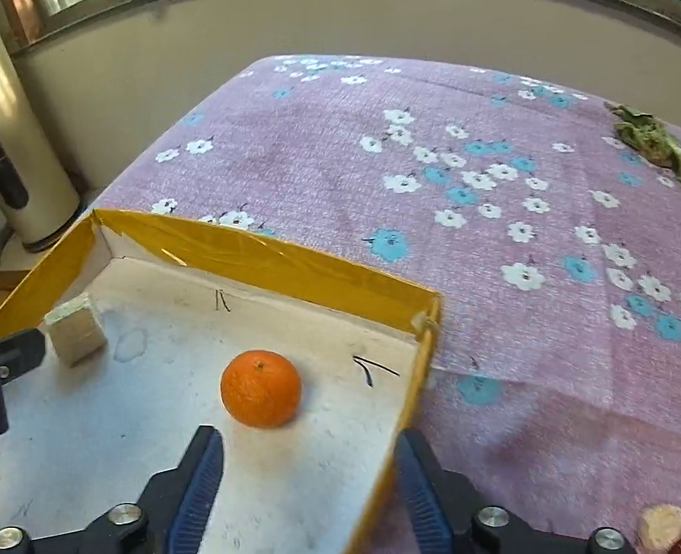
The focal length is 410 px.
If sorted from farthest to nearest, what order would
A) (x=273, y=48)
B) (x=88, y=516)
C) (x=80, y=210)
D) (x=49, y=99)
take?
(x=80, y=210), (x=49, y=99), (x=273, y=48), (x=88, y=516)

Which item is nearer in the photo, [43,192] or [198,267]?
[198,267]

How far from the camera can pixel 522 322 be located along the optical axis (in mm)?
209

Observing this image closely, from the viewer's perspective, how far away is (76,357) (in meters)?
0.201

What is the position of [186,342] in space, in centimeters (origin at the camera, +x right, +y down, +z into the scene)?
(-8.3, 3.4, 21.1)

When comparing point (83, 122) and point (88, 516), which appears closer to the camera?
point (88, 516)

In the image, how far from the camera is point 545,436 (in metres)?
0.163

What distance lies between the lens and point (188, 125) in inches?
15.44

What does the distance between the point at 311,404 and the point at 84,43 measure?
5.491ft

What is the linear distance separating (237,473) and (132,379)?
0.082 metres

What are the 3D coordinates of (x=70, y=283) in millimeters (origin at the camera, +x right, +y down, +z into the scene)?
(-178, 0, 232)

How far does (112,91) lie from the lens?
1.322 m

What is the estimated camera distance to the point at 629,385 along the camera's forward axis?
0.576 feet

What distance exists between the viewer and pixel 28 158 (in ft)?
4.250

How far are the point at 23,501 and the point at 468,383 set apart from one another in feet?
0.791

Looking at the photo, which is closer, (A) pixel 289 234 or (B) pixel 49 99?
(A) pixel 289 234

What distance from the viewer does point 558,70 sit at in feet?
2.961

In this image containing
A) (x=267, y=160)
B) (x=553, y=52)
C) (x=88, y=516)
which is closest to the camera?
(x=88, y=516)

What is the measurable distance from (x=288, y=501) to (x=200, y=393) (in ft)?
0.234

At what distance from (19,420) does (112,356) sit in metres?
0.074

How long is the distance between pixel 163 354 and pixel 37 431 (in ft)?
0.296

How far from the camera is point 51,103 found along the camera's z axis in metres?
1.401

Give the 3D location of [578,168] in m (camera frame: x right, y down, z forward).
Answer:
(0.206, -0.099, 0.308)
